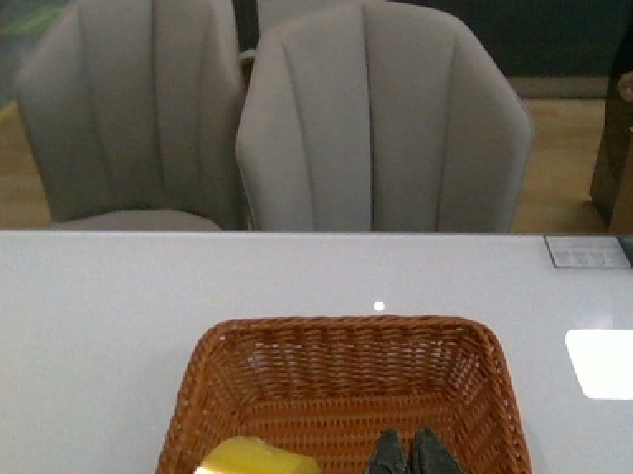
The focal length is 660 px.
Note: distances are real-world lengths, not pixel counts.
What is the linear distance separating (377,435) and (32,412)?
30.1cm

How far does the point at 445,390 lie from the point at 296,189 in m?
0.596

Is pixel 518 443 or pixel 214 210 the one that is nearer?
pixel 518 443

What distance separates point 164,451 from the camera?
0.432 metres

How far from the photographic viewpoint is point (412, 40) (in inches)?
41.33

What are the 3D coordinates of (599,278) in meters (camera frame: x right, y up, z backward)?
(0.314, -0.045, -0.712)

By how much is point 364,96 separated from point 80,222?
2.333ft

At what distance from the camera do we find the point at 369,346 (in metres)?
0.532

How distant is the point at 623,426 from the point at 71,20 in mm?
1186

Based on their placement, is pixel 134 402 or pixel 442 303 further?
pixel 442 303

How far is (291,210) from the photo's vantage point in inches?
42.11

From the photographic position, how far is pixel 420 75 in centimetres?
105.4

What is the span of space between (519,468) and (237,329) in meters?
0.246

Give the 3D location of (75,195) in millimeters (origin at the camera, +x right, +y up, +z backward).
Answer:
(-508, 85, -1432)

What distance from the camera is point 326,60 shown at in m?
1.058

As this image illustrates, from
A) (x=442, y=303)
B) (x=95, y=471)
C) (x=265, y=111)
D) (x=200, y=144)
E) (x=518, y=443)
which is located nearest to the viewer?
(x=518, y=443)

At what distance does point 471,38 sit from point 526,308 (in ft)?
1.771

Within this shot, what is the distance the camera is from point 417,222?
1145mm

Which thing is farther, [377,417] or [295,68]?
[295,68]

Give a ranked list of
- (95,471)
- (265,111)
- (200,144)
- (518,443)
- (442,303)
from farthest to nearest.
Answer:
(200,144)
(265,111)
(442,303)
(95,471)
(518,443)

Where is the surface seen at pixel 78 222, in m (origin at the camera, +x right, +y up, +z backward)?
(-0.506, 0.029, -1.441)

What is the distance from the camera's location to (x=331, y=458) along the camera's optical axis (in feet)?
1.587

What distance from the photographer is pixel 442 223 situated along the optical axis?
112.3cm
